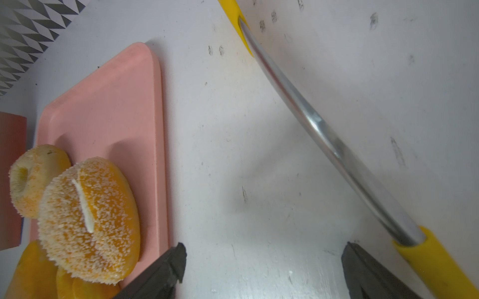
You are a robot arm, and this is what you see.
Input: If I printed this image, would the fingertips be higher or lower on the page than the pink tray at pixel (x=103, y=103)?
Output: lower
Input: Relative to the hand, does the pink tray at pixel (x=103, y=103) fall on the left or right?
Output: left
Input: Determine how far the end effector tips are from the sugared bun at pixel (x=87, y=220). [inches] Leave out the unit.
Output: 5.1
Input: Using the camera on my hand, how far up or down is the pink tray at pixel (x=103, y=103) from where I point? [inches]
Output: up by 1.8
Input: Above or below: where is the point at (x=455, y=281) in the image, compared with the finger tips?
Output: below
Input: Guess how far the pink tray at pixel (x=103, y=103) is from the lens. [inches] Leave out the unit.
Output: 8.5
